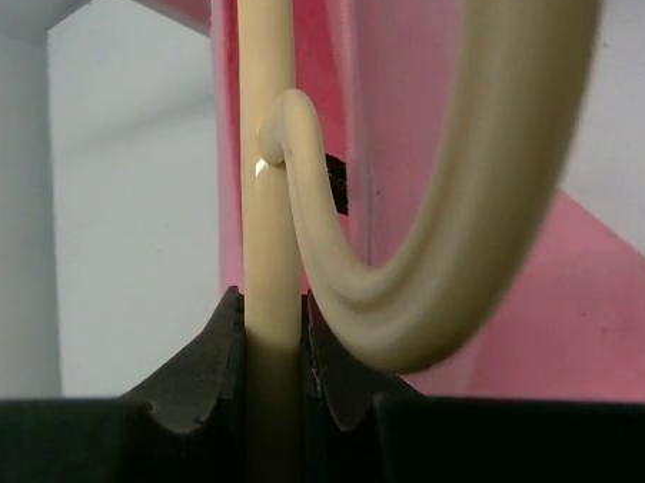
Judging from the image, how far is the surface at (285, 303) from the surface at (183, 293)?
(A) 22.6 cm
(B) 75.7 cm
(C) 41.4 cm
C
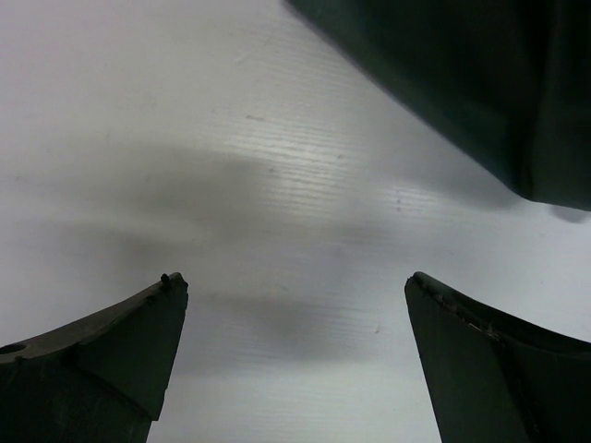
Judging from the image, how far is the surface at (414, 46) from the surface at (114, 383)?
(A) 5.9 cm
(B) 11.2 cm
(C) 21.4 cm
C
